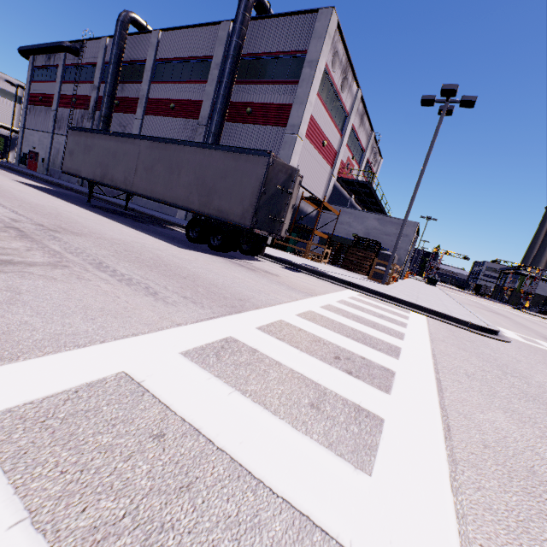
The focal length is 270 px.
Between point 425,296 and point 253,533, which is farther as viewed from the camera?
point 425,296

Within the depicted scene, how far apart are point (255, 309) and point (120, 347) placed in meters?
2.54

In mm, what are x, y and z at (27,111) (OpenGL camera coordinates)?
(-31951, 21060, -35562)

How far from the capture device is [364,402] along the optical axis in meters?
2.76

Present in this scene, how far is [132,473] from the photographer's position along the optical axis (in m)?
1.41

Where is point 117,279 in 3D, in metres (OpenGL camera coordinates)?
(-2.44, -0.09, -4.27)

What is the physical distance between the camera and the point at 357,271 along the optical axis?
2059 cm

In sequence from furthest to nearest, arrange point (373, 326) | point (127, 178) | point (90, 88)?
point (90, 88) > point (127, 178) > point (373, 326)

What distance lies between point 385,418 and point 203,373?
1.76 m

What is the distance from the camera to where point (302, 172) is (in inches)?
792

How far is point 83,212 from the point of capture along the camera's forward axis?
36.0 feet

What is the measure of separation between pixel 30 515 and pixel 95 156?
60.1 feet

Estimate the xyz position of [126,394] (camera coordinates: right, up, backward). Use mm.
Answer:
(-1036, -855, -1933)

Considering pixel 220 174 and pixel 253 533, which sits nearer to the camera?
pixel 253 533

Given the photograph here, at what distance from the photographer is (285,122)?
18.1 meters

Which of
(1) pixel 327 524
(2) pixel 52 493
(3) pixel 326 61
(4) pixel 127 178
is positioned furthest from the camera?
(3) pixel 326 61

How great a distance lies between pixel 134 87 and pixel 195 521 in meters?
32.9

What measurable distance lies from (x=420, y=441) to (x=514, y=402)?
8.92 feet

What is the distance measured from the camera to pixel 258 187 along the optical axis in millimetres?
9758

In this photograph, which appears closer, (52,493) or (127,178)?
(52,493)

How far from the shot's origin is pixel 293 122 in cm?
1762

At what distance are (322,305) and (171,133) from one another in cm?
2298

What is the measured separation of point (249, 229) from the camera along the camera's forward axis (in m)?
9.91
